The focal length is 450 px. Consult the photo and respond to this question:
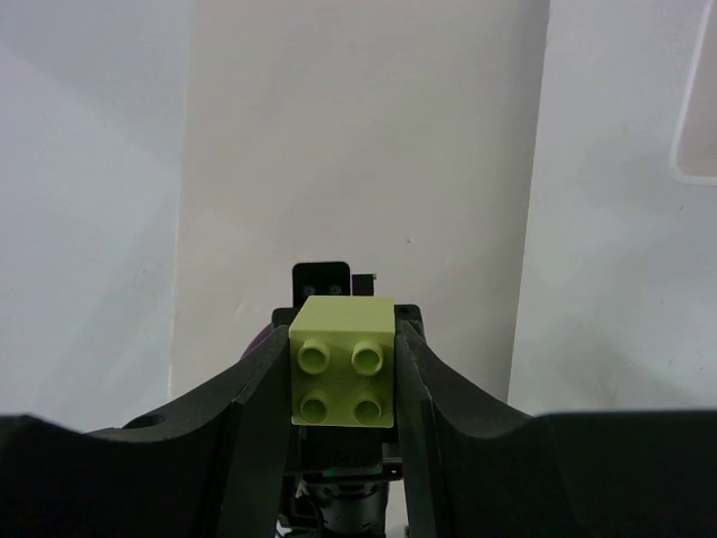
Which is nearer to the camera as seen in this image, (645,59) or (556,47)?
(645,59)

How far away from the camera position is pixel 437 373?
96 millimetres

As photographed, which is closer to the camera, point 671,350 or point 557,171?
point 671,350

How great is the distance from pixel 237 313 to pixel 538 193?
50.7cm

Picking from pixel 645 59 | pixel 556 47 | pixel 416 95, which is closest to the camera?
pixel 645 59

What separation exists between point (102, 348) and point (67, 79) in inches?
17.51

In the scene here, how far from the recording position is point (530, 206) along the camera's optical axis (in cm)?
64.3

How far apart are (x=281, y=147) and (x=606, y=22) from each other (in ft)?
1.541

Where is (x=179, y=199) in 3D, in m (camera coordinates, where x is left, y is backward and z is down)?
(0.293, -0.733, -0.113)

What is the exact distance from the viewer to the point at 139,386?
76.4cm

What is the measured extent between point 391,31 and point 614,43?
1.207 ft

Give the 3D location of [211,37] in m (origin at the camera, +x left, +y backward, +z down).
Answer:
(0.235, -0.714, -0.369)

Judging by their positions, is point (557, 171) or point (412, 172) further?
point (412, 172)

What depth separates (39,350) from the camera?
0.766 metres

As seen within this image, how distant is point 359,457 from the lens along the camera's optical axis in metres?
0.217

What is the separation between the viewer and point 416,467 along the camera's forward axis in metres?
0.084

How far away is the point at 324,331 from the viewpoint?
5.03 inches

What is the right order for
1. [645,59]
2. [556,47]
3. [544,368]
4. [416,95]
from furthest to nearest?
[416,95], [556,47], [544,368], [645,59]

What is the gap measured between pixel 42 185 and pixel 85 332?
0.837ft

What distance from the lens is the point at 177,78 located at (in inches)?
28.13

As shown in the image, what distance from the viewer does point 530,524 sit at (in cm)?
3.7

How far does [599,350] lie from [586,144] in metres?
0.219

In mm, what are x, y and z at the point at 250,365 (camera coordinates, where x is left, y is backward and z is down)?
(25, -103, 22)
